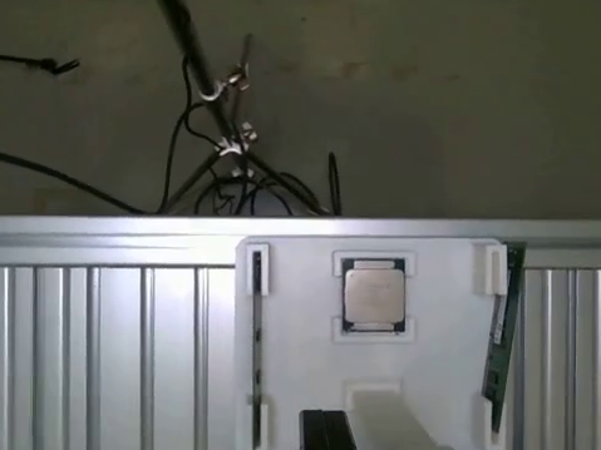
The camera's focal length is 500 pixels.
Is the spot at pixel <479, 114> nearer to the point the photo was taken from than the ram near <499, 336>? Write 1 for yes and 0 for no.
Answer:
0
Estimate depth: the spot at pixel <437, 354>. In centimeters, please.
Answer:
That's 36.0 centimeters.
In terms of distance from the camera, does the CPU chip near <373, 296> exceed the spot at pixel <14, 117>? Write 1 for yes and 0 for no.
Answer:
0
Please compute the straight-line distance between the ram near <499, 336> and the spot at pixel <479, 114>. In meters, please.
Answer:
Roughly 1.036 meters.
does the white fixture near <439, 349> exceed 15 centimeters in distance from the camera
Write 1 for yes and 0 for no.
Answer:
1
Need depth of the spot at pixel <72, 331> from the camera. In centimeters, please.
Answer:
Close to 35.3 centimeters.
